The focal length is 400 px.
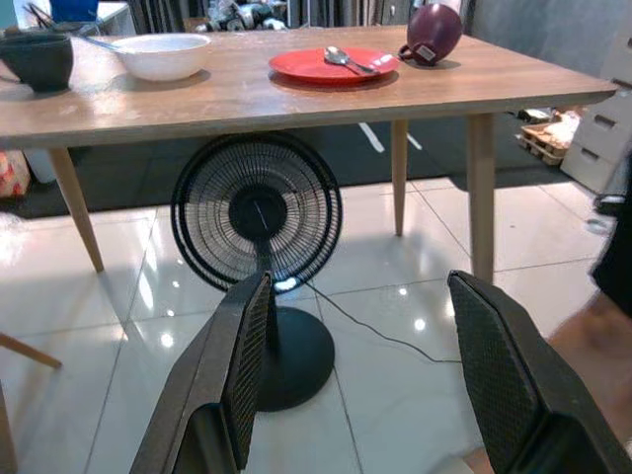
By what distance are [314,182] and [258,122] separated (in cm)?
24.3

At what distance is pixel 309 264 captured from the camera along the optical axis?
0.738 meters

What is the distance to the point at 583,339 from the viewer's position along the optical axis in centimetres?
50.2

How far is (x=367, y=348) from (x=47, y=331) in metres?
0.843

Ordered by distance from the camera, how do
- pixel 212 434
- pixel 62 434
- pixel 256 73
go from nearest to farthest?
1. pixel 212 434
2. pixel 256 73
3. pixel 62 434

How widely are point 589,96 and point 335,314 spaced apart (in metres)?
0.772

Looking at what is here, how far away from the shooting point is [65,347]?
1.013m

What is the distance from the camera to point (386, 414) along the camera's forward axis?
869mm

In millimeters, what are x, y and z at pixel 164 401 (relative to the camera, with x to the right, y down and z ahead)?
(-25, 29, 67)

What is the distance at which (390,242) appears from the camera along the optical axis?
1.377 meters

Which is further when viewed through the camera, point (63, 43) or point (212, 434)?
point (63, 43)

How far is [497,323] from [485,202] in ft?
2.197

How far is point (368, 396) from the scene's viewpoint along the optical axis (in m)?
0.904

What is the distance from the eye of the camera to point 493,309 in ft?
0.276

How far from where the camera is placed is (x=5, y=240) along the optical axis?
1.378 meters

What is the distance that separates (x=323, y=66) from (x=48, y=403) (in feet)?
3.048

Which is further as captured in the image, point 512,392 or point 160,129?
point 160,129

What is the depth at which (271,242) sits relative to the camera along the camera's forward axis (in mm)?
730

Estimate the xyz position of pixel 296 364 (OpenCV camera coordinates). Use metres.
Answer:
(-0.045, 0.319, 0.950)

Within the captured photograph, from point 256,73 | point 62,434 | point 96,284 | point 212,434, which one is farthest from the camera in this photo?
point 96,284

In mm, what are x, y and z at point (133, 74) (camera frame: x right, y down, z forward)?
(-269, -232, 590)

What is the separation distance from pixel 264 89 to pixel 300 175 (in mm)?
179

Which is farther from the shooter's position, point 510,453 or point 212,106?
point 212,106
